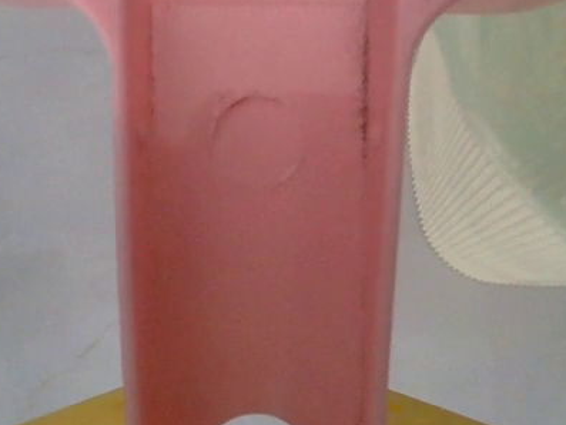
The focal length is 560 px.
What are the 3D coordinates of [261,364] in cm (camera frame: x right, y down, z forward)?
(-0.2, 1.7, 6.4)

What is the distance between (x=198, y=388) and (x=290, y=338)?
0.039ft

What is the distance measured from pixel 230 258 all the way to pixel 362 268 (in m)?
0.01

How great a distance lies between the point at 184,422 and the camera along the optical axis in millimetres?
64

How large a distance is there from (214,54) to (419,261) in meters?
0.38

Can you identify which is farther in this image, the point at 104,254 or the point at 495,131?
the point at 104,254

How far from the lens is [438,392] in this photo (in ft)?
1.31

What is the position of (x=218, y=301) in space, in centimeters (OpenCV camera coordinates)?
(-0.7, 1.0, 6.2)

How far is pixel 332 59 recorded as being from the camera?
0.06 meters

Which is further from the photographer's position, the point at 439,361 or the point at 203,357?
the point at 439,361

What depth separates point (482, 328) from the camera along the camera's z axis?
1.341 ft

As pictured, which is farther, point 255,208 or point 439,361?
point 439,361

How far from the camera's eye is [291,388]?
0.06 metres

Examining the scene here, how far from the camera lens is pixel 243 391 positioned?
0.06m

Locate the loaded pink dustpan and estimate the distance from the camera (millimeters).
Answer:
(253,213), 60 millimeters

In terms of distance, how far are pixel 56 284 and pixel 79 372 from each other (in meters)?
0.07

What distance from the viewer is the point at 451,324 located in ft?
1.34

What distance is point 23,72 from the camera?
464 millimetres
